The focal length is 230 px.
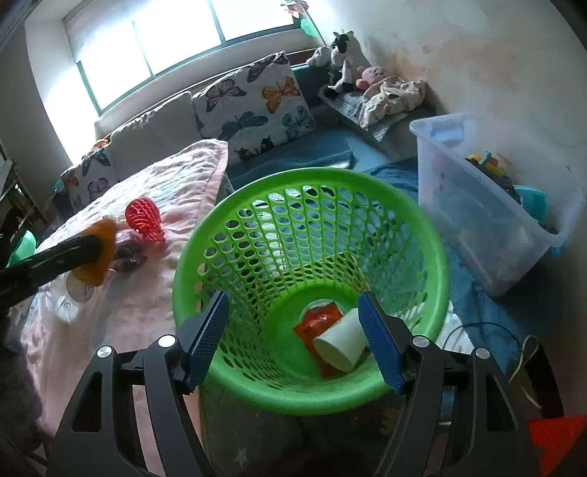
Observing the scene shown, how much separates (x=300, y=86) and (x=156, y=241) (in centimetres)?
117.8

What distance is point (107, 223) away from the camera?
5.46 inches

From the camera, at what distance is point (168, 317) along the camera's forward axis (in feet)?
0.659

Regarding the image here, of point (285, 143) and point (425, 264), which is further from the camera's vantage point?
point (285, 143)

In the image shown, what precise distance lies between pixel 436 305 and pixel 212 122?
1192mm

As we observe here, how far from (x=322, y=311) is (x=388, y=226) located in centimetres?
19.5

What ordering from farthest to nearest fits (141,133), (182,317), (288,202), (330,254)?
1. (141,133)
2. (330,254)
3. (288,202)
4. (182,317)

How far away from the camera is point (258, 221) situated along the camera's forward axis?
308 millimetres

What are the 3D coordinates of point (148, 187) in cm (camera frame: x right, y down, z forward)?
(-33.0, -11.5, 44.4)

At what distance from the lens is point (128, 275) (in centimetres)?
26.4

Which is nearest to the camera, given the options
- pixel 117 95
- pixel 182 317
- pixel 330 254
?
pixel 182 317

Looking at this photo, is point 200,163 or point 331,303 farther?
point 200,163

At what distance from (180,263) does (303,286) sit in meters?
0.269

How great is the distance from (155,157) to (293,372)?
3.949 feet

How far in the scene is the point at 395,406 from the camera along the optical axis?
0.302m

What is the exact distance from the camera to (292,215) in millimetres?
335

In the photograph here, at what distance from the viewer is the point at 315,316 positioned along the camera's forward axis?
0.379m

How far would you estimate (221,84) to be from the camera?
937 millimetres

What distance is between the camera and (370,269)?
34.0cm

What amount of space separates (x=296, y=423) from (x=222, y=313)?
1.234ft

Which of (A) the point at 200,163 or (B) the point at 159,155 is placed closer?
(A) the point at 200,163

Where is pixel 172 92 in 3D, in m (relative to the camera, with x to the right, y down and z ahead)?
(-0.999, -1.205, 1.442)

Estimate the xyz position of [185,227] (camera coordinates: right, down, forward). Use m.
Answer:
(-0.147, -0.014, 0.292)
